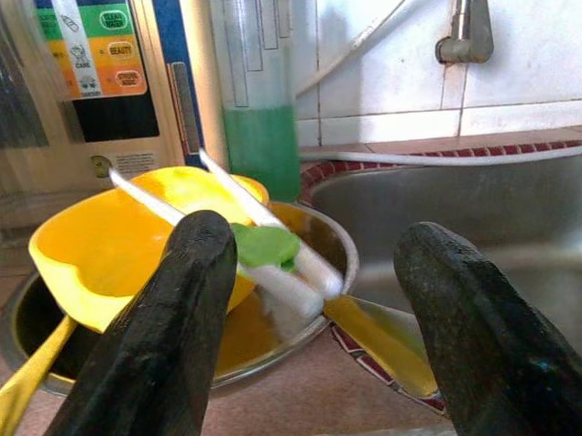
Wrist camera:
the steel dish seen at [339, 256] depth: 19.3cm
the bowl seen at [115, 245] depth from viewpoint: 20.7cm
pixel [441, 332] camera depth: 8.0cm
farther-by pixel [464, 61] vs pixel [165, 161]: 12.3cm
